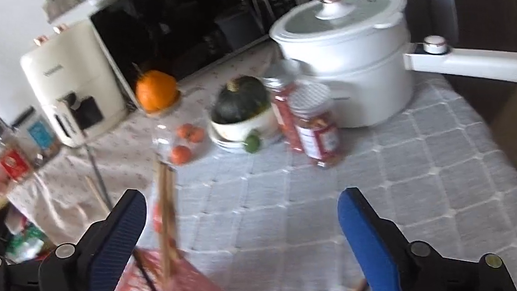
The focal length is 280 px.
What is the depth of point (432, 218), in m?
0.26
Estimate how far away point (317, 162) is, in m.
0.42
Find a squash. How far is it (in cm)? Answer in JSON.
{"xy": [155, 92], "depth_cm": 49.9}
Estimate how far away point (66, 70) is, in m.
0.58
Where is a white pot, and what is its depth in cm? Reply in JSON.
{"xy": [350, 40], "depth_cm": 35.0}
